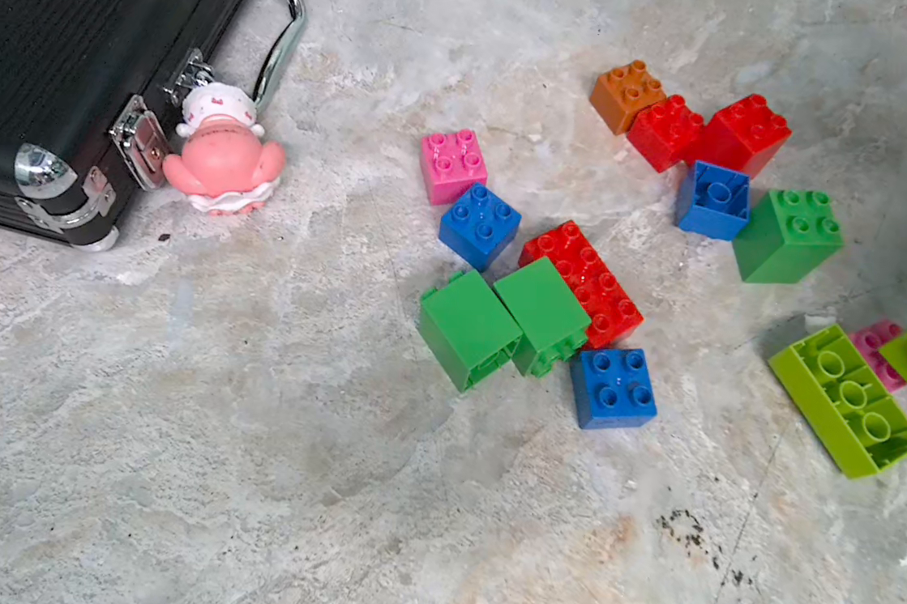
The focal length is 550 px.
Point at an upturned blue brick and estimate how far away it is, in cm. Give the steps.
Position in the image: (712, 200)
Opposite edges: (708, 237), (727, 169)
Apparent size = sqrt((727 - 708)^2 + (237 - 169)^2) = 71 px
True size ≈ 4.0 cm
Distance from the camera = focal length * true size / apparent size = 550 * 4.0 / 71 = 31.0 cm
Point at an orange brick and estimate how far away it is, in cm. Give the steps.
Position in the image: (627, 92)
Opposite edges: (600, 114), (650, 74)
Apparent size = sqrt((650 - 600)^2 + (114 - 74)^2) = 64 px
True size ≈ 3.8 cm
Distance from the camera = focal length * true size / apparent size = 550 * 3.8 / 64 = 32.7 cm
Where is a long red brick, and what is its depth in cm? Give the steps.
Position in the image: (585, 281)
Opposite edges: (541, 236), (619, 339)
Apparent size = sqrt((619 - 541)^2 + (339 - 236)^2) = 129 px
True size ≈ 6.3 cm
Distance from the camera = focal length * true size / apparent size = 550 * 6.3 / 129 = 26.9 cm
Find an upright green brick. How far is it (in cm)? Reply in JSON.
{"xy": [788, 234], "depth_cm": 27.8}
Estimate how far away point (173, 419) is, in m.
0.254
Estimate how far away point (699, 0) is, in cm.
41.1
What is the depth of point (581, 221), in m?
0.318
